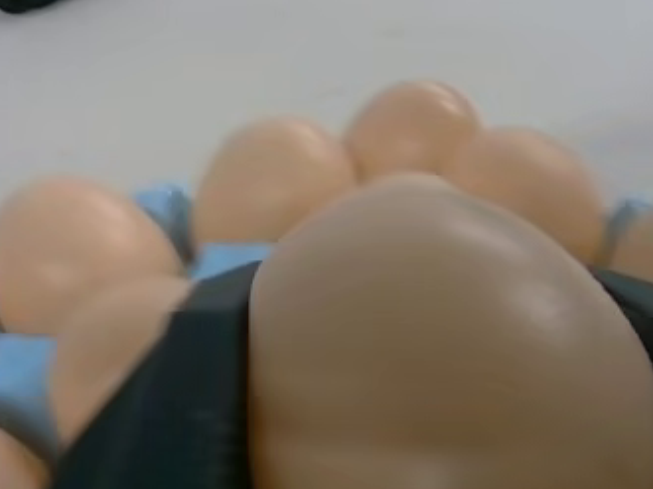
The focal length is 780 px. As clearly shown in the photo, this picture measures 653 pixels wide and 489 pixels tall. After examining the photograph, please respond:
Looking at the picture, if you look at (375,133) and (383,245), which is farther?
(375,133)

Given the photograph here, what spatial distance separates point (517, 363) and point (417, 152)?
0.138 m

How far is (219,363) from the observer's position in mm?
72

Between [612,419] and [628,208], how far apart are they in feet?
0.382

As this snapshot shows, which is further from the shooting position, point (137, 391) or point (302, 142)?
point (302, 142)

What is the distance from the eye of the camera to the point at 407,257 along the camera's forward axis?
0.072 m

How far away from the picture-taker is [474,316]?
2.67 inches

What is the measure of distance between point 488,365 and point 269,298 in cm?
2.3

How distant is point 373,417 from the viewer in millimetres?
67

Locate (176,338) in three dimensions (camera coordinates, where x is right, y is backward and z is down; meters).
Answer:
(-0.014, -0.075, 0.009)

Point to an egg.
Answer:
(456, 428)

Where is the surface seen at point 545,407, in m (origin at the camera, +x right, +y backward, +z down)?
(0.019, -0.065, 0.014)

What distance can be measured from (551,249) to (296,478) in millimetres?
33

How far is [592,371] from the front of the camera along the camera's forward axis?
6.7 centimetres

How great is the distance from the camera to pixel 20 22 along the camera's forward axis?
0.482 metres

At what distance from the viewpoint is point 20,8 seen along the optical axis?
484 millimetres

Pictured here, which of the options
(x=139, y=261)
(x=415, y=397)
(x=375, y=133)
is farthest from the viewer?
(x=375, y=133)

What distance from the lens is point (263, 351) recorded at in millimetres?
74
